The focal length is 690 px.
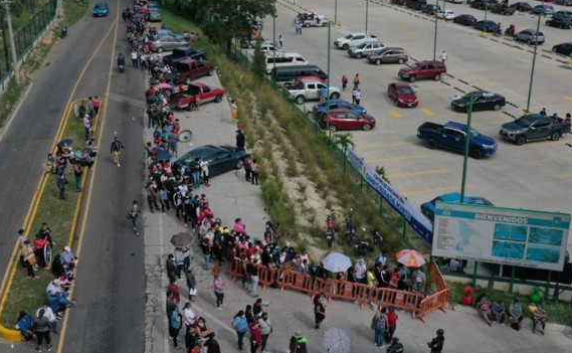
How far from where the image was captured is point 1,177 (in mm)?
29438

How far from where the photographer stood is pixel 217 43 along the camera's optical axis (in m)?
53.6

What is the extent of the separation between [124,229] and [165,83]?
15941 mm

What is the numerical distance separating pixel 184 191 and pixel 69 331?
308 inches

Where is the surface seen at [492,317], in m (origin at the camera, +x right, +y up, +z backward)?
(6.64, -4.53, -22.21)

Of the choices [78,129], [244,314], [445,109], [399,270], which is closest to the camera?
[244,314]

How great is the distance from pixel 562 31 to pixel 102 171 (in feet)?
185

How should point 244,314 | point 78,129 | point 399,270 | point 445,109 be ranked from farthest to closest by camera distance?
1. point 445,109
2. point 78,129
3. point 399,270
4. point 244,314

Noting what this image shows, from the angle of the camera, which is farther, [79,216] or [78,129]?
[78,129]

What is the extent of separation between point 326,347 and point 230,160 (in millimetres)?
14287

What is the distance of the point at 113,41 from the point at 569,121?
3489 cm

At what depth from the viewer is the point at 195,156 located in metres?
29.6

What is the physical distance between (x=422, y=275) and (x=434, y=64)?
3256cm

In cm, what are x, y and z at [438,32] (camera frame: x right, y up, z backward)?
(1553, 1461, -7007)

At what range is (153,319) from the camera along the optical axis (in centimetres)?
1970

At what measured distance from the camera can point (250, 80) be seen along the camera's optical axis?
153 feet

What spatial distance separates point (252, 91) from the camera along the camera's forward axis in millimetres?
45267

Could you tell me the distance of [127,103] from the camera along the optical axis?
1565 inches

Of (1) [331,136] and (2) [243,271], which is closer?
(2) [243,271]

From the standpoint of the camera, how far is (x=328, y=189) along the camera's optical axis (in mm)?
31386

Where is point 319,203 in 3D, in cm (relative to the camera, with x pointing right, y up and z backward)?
(145, -119, -3012)

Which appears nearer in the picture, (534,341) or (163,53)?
(534,341)

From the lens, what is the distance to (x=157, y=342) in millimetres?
18689
